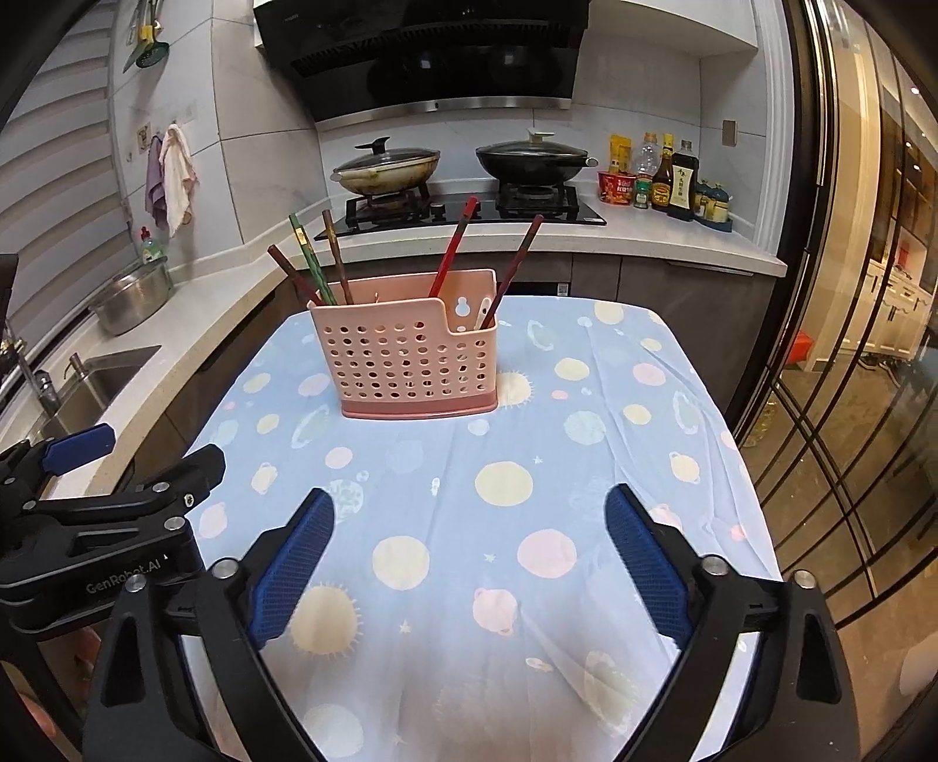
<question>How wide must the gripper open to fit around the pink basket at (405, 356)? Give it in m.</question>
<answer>That'd be about 0.178 m.</answer>
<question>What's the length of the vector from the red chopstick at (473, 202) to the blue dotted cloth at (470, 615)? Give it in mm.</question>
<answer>The distance is about 361 mm.</answer>
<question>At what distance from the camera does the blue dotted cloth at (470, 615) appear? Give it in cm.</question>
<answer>The camera is 24.2 cm from the blue dotted cloth at (470, 615).</answer>
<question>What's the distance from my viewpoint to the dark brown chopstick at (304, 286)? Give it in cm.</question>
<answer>I'd estimate 30.4 cm.</answer>
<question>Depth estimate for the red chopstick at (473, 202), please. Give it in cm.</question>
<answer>Somewhere near 31.5 cm.</answer>
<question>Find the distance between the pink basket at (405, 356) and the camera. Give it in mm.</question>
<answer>Close to 356 mm.</answer>
